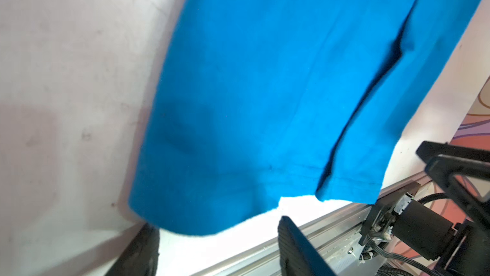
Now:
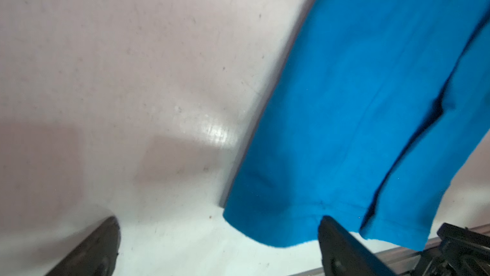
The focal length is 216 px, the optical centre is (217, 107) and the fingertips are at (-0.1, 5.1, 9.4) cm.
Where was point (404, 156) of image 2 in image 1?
[361, 107]
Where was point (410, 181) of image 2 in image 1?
[365, 136]
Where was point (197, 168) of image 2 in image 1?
[70, 135]
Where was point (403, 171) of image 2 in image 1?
[360, 124]
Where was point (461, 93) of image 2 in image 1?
[419, 32]
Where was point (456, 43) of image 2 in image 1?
out of view
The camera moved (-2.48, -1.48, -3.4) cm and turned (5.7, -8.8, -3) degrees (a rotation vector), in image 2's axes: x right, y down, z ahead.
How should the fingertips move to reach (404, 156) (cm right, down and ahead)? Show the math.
Match in image 1: (361, 107)
Lens distortion: small, but non-square pixels can throw off triangulation
Depth ≈ 15.8 cm
Right of the camera ≈ 13.6 cm
Down from the camera ≈ 3.4 cm
From the fingertips = (right, down, depth) - fingertips = (13.6, 3.4, 15.8) - (-0.1, 5.1, 9.4) = (13.7, -1.7, 6.4) cm
If I closed now, would that point be between the fingertips? no
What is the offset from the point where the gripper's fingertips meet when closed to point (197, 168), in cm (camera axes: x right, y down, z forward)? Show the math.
Match in image 1: (70, 135)
Lens distortion: small
Without the rotation = (70, 135) rotated by (-5.7, 8.8, 3) degrees = (111, 147)
Disparity in x = 111 - 197 = -86 px
Pixels from centre = 111 - 217 = -106 px
Depth = (focal length * move right - pixels from centre * move ahead) / disparity = (216 * (-2.48) - (-106) * (-3.4)) / (-86) = (-535.68 - 360.4) / (-86) = -896.08 / (-86) = 10.4 cm
Right of the camera ≈ -1.0 cm
Down from the camera ≈ 2.7 cm
From the fingertips = (right, down, depth) - fingertips = (-1.0, 2.7, 10.4) - (-0.1, 5.1, 9.4) = (-0.9, -2.4, 1.0) cm
If I closed now, would that point be between the fingertips? no
